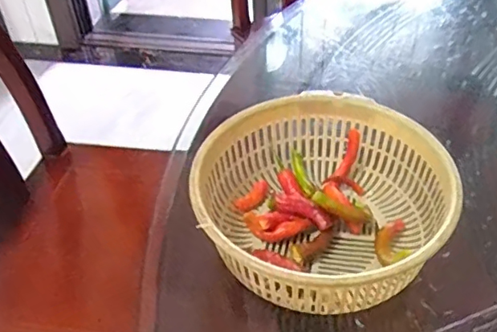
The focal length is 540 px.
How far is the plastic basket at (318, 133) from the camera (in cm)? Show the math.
Endpoints: (190, 202), (462, 202)
Actual size ≈ 21.3 cm
Size in the image = 462 − 190 = 272 px
Distance = focal length × actual size ÷ size in the image = 540 × 21.3 ÷ 272 = 42.3 cm
